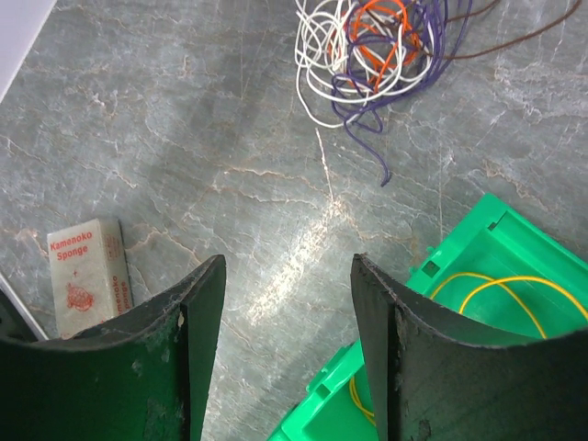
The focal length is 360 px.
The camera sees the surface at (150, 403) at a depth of 69 mm.
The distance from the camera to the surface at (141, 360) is 65 mm.
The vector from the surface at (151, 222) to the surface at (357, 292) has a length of 258 mm.
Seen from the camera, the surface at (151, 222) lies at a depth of 337 mm.
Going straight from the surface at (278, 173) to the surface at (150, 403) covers 240 mm.
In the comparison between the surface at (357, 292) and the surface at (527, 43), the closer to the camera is the surface at (357, 292).
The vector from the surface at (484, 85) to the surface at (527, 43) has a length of 37 mm.
